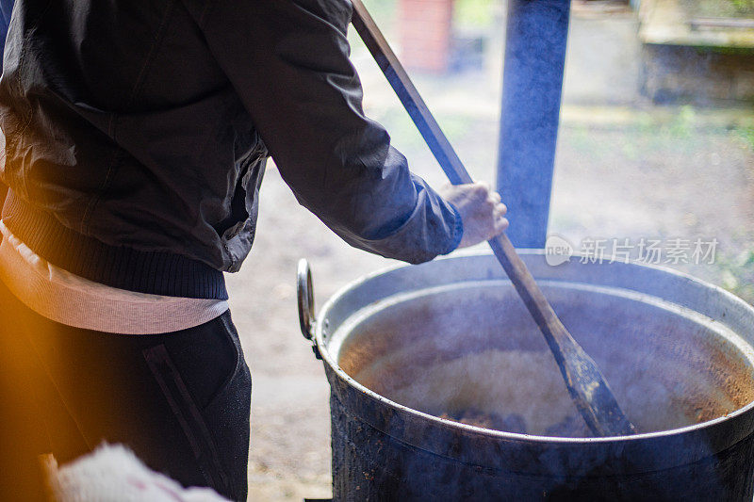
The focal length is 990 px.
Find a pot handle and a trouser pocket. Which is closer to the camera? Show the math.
Pot handle: at (305, 299), depth ≈ 138.7 cm
Trouser pocket: at (188, 417), depth ≈ 122.4 cm
Comparison: 122.4 < 138.7
Closer: trouser pocket
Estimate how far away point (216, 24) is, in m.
1.04
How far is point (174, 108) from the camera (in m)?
1.08
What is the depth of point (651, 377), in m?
1.57
